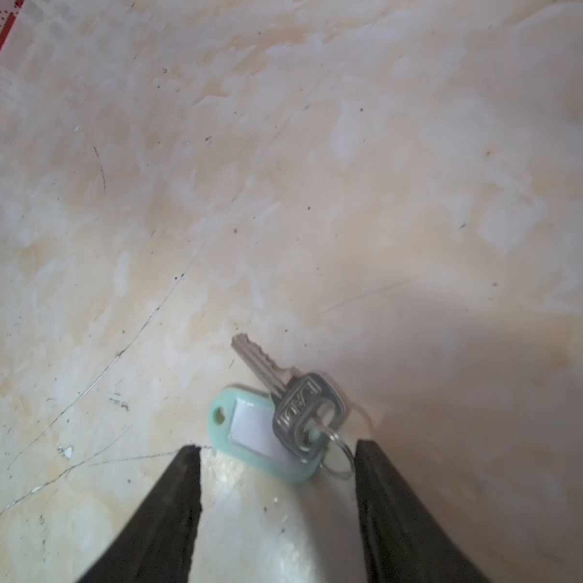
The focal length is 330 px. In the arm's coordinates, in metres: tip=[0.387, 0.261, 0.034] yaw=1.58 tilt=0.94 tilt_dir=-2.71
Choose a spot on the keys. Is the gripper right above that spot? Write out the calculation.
Keys: at (301, 409)
Going straight down, the gripper lands at: (296, 464)
Error right in the picture ≈ 0.004 m
Error up in the picture ≈ 0.016 m
Picture right, in the arm's axes = (cos(yaw), sin(yaw)) = (cos(1.58), sin(1.58)) = (-0.009, 1.000)
Picture up, in the arm's axes = (-sin(yaw), cos(yaw)) = (-1.000, -0.009)
Move = error right × picture right + error up × picture up = 0.004 × (-0.009, 1.000) + 0.016 × (-1.000, -0.009) = (-0.016, 0.004) m
Goal = tip + move = (0.387, 0.261) + (-0.016, 0.004) = (0.371, 0.265) m
Length of the move = √((-0.016)² + 0.004²) = 0.016 m
Lined up (within 0.02 m)? 0.016 < 0.02, so yes
